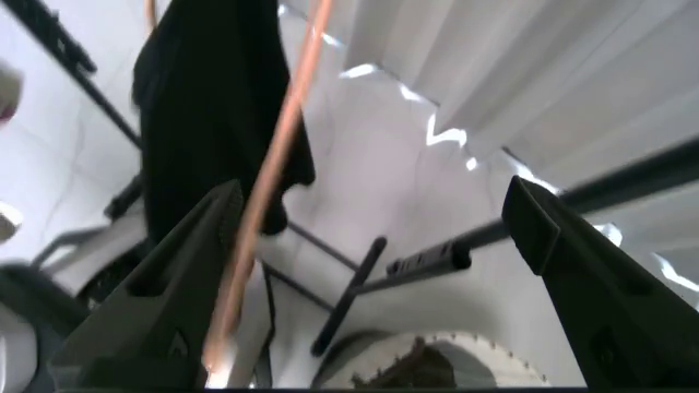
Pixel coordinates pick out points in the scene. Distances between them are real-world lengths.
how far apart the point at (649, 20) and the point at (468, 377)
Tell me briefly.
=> 88.6 cm or so.
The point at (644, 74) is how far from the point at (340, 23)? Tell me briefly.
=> Roughly 88.7 cm.
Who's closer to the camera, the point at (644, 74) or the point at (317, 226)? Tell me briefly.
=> The point at (644, 74).
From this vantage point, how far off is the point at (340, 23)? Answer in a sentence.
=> I'd estimate 122.2 cm.
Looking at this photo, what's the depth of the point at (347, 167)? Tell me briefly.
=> 121.4 cm or so.
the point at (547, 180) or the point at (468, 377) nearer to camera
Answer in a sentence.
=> The point at (468, 377) is nearer.
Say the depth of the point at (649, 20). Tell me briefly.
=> Depth: 71.5 cm.
